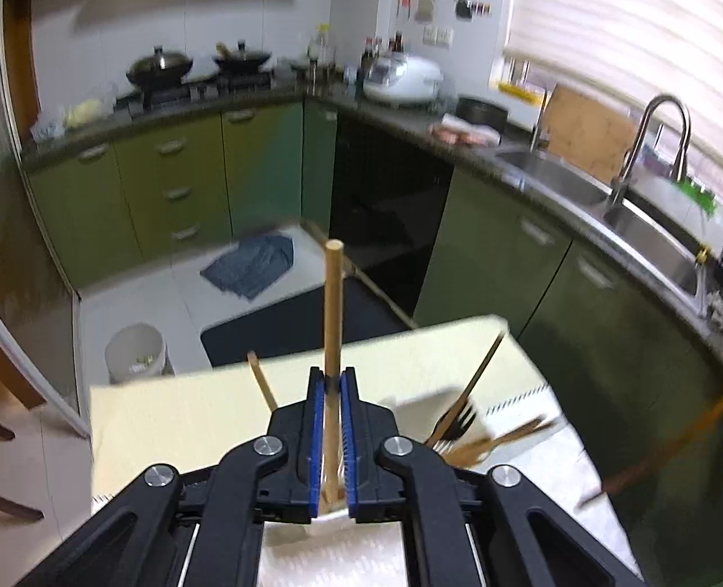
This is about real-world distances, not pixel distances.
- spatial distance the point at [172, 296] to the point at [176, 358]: 0.37 meters
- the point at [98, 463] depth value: 0.28 meters
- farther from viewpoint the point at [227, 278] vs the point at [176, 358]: the point at [227, 278]
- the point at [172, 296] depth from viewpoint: 1.44 meters
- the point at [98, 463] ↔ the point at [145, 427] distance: 0.08 meters
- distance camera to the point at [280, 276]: 1.64 meters
